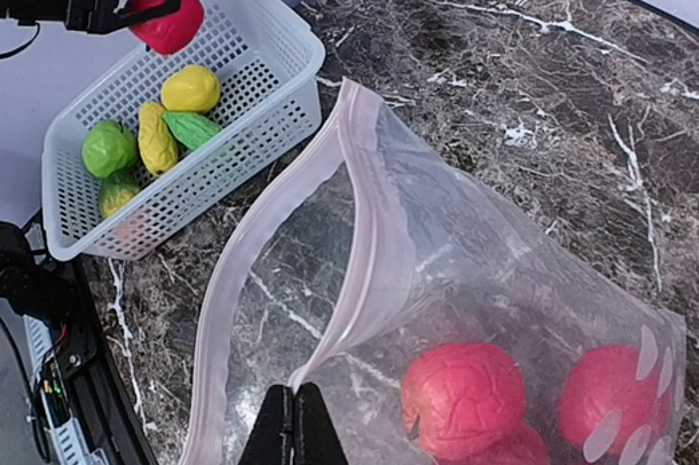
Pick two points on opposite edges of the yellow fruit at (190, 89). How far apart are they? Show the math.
Real span ≈ 5.7 cm
Edges: (190, 66), (190, 111)
Span in the image = 111 - 66 = 45 px
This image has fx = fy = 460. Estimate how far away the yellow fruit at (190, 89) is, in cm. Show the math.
Distance = focal length × real span / span in the image = 460 × 5.7 / 45 = 58.3 cm
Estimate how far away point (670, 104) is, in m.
0.329
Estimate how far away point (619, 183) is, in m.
0.321
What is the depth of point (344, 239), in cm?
41.1
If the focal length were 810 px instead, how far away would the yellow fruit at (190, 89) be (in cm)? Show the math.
Distance = focal length × real span / span in the image = 810 × 5.7 / 45 = 102.6 cm
